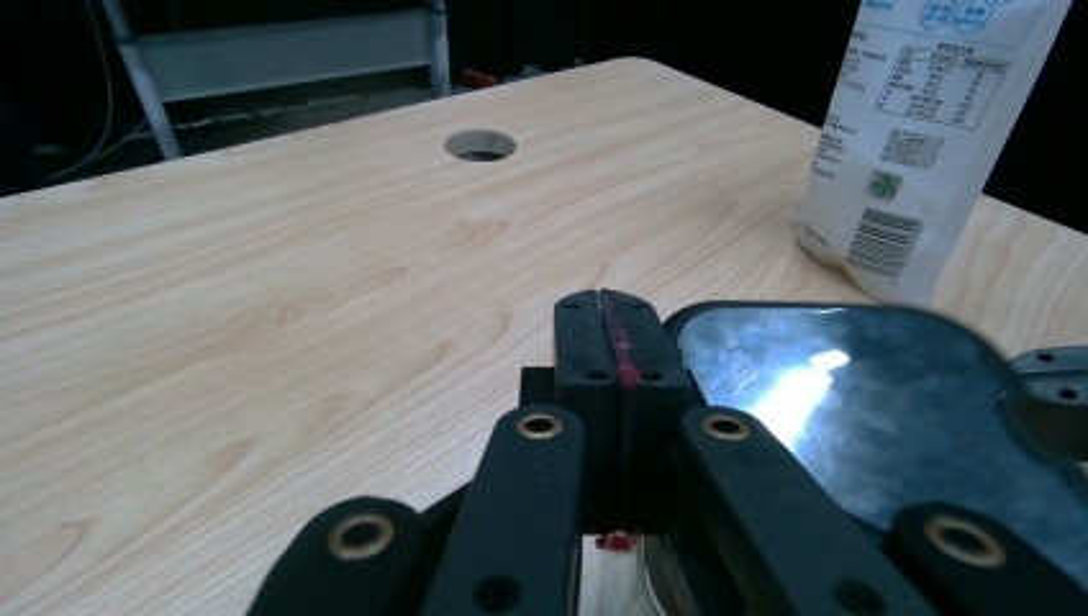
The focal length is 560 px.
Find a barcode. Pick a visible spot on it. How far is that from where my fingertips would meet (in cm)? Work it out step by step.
Where the fingertips would meet: pixel (592, 345), depth ≈ 11.4 cm
Barcode: pixel (886, 234), depth ≈ 26.6 cm
Ahead = object depth − fingertip depth = 26.6 − 11.4 = 15.2 cm
Right of the fingertips ≈ 15.5 cm
Down from the fingertips ≈ -4.3 cm
Straight-line distance = √(ahead² + right² + down²) = √(15.2² + 15.5² + (-4.3)²) = 22.1 cm
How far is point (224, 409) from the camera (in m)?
0.21
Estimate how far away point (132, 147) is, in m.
1.41
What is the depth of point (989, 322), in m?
0.28
